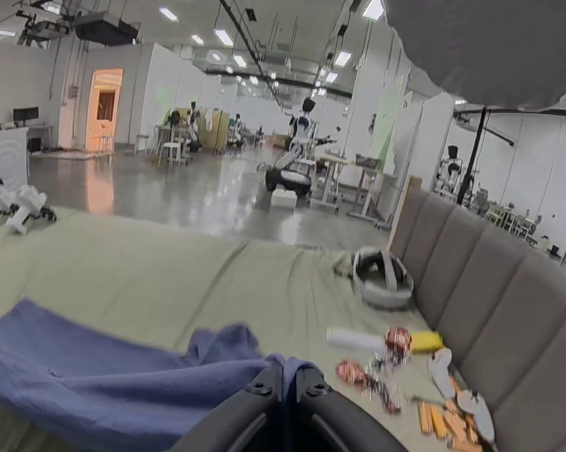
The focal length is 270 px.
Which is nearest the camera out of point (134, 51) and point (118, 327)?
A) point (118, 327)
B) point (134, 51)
A
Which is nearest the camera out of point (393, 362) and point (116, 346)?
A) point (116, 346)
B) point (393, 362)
A
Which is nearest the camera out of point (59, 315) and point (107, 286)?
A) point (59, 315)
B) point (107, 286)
A
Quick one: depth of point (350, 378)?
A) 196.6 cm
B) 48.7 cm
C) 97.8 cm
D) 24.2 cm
B
